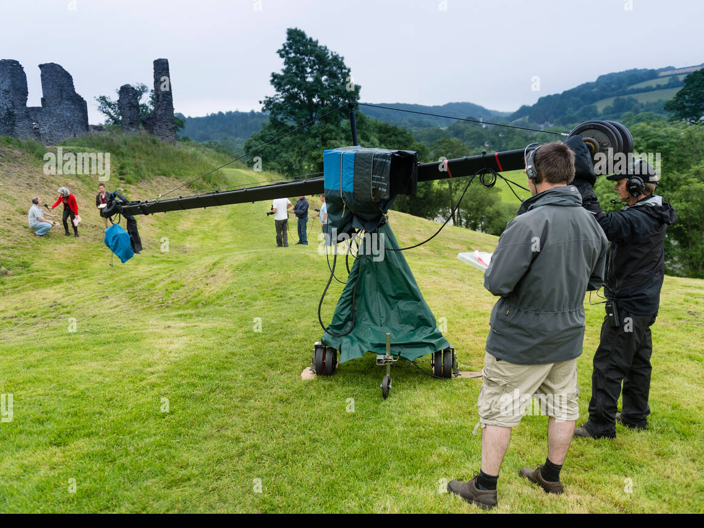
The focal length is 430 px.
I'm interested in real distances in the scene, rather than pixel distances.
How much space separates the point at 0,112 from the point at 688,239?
52.0 metres

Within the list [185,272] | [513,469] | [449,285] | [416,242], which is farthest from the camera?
[416,242]

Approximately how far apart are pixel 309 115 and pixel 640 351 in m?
40.5

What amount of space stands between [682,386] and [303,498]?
5015 mm

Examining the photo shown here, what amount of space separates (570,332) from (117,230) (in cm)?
946

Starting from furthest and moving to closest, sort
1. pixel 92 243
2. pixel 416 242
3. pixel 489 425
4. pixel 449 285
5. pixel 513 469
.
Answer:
pixel 416 242 > pixel 92 243 > pixel 449 285 > pixel 513 469 > pixel 489 425

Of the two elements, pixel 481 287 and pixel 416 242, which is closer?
pixel 481 287

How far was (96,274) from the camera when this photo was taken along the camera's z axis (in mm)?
15116

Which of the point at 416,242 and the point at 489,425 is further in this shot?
the point at 416,242

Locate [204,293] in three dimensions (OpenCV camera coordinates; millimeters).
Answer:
(-3989, 818, 11670)

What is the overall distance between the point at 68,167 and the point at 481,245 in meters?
25.0

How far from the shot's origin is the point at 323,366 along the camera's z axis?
592 cm

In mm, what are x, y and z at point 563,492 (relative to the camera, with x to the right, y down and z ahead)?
(1691, 1828, 3412)

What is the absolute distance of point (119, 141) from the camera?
30.4 metres

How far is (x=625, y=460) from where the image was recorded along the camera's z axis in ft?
12.7

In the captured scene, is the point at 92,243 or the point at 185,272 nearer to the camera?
the point at 185,272

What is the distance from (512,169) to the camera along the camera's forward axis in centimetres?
444

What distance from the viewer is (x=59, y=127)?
3191 centimetres

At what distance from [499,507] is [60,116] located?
38.6 m

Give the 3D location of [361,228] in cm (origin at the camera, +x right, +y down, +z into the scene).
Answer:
(12, -44, 544)

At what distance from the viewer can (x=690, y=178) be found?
3379 cm

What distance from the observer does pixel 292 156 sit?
3741cm

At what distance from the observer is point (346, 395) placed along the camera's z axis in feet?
17.8
